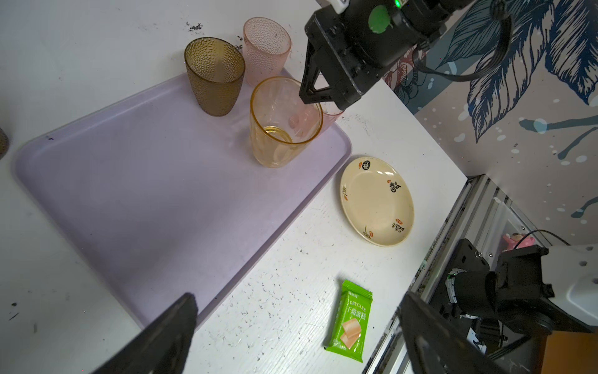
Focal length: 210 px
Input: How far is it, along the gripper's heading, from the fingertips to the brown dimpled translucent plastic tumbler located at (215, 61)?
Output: 29.0cm in the pointing direction.
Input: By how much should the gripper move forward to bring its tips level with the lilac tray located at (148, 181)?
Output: The lilac tray located at (148, 181): 18.1cm.
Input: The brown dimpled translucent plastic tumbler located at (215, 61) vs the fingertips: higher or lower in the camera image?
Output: In the camera image, the brown dimpled translucent plastic tumbler located at (215, 61) appears higher than the fingertips.
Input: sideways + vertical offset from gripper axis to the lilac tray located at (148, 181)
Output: In gripper coordinates, pointing the fingers straight at the lilac tray located at (148, 181) calls for a shift of 18.8cm to the left and 3.2cm down.
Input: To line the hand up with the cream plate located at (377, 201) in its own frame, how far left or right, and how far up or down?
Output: It's 14.6cm to the right and 11.2cm down in the gripper's frame.
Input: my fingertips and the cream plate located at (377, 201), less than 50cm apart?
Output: yep
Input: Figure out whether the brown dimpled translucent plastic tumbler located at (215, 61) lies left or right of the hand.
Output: Going by the photo, left.
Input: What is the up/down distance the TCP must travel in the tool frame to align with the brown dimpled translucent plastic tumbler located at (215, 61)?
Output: Roughly 9.7cm up.
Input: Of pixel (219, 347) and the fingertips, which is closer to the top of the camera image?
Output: The fingertips are nearer the top of the camera image than pixel (219, 347).
